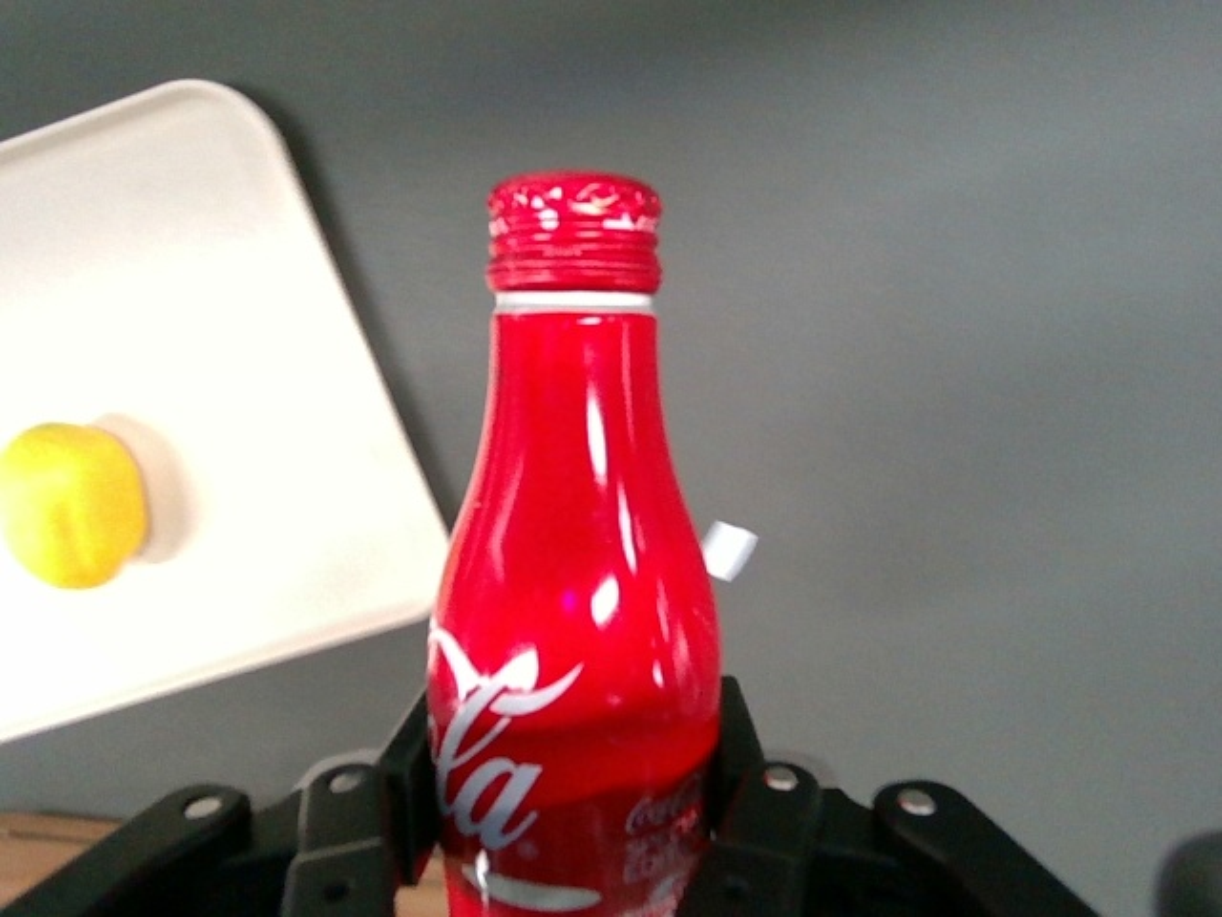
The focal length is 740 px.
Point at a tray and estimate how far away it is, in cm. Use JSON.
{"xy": [231, 308], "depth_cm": 33.8}
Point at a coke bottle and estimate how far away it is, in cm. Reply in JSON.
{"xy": [577, 574], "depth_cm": 10.3}
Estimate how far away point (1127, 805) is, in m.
0.43
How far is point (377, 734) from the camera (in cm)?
40.7
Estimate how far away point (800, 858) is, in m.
0.08
